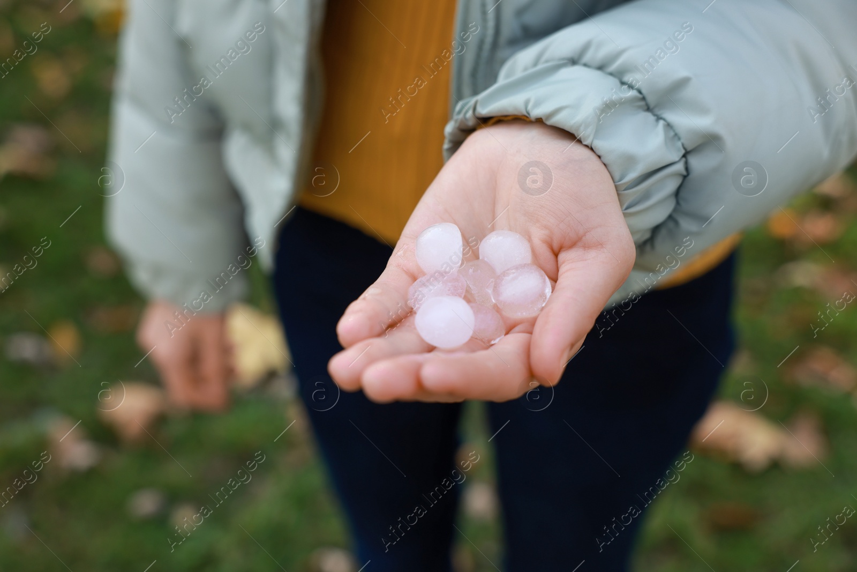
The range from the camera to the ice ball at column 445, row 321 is 41.7 cm.
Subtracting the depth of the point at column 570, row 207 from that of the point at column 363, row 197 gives 11.3 cm.
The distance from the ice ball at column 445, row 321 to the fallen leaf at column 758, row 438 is 53.3 cm.
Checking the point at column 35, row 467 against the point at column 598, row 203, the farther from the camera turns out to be the point at column 35, row 467.
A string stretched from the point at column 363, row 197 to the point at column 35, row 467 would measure 50.0 cm.
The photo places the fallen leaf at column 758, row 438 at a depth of 86.3 cm.
